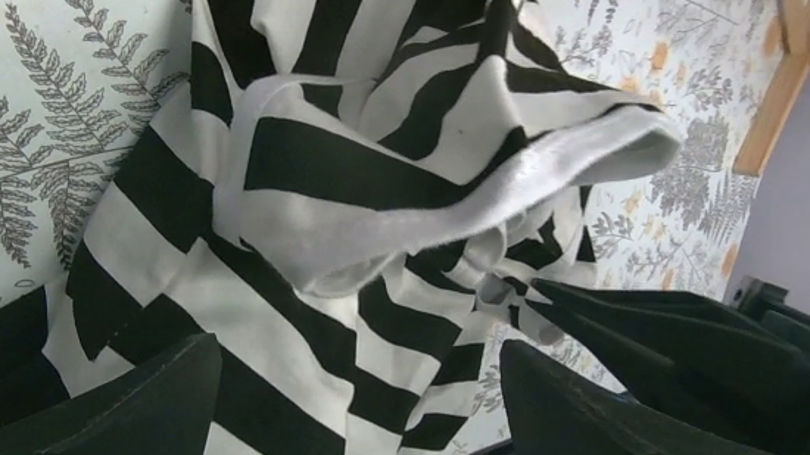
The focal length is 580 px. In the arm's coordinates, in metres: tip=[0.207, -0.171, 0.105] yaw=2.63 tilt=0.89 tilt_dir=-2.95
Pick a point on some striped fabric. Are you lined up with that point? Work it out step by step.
Striped fabric: pixel (355, 187)
Going straight down, the gripper lands at: (272, 308)
Error right in the picture ≈ -0.005 m (as if seen from straight overhead; perspective puts the point's pixel right of the landing spot)
Error up in the picture ≈ 0.044 m
Picture right, in the arm's axes = (cos(yaw), sin(yaw)) = (cos(2.63), sin(2.63)) = (-0.872, 0.490)
Picture up, in the arm's axes = (-sin(yaw), cos(yaw)) = (-0.490, -0.872)
Move = error right × picture right + error up × picture up = -0.005 × (-0.872, 0.490) + 0.044 × (-0.490, -0.872) = (-0.017, -0.041) m
Target = tip + move = (0.207, -0.171) + (-0.017, -0.041) = (0.190, -0.212) m
Distance to move = √((-0.017)² + (-0.041)²) = 0.044 m
Lined up (within 0.02 m)? 0.044 ≥ 0.02, so no
